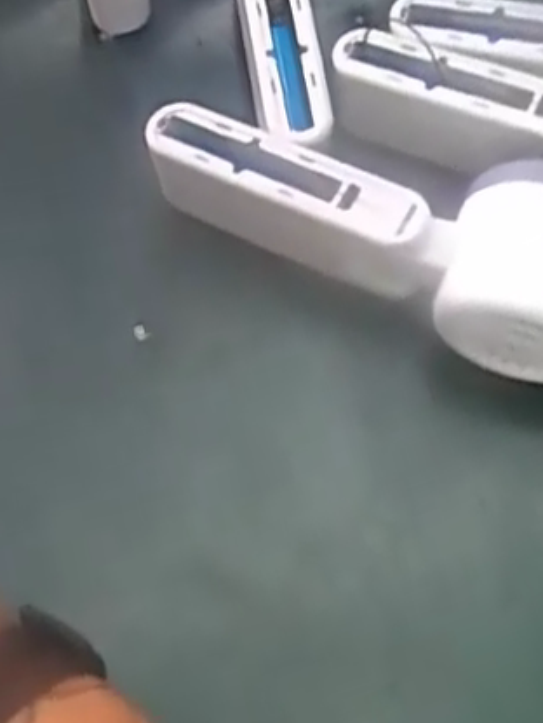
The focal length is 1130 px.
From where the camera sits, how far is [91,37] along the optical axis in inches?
17.28

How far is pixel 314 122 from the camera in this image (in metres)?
0.380

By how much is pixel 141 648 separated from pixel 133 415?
0.255 feet

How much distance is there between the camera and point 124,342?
39.7 centimetres

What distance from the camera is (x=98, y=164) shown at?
42.3 centimetres

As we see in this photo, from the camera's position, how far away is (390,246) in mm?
360

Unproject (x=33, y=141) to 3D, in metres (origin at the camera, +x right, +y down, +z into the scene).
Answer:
(-0.093, -0.086, 0.440)

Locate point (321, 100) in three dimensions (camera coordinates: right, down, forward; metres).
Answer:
(0.017, -0.090, 0.385)

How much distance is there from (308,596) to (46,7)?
252 millimetres

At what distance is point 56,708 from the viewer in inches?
10.74

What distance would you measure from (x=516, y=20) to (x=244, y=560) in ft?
0.680

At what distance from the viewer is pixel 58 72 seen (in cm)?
44.0

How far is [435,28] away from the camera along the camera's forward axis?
0.396m

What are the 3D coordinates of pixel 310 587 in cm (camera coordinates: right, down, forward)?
(1.2, 7.0, 36.0)

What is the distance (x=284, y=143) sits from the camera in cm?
37.5
